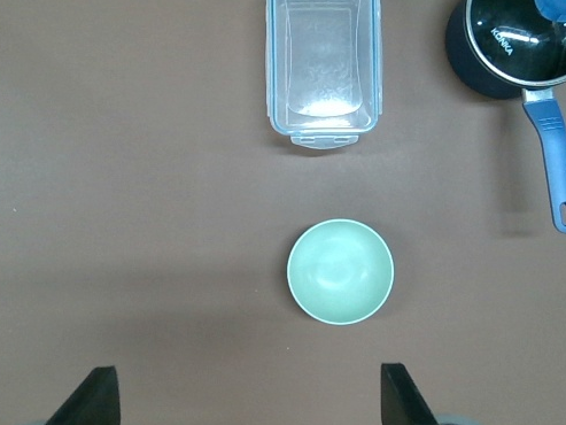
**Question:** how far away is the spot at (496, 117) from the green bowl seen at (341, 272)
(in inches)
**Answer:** roughly 11.8 in

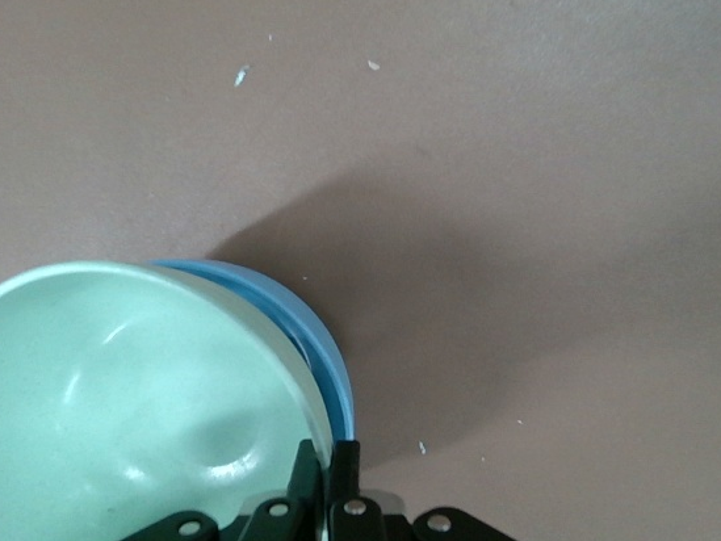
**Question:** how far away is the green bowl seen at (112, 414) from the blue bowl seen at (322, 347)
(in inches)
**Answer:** roughly 3.3 in

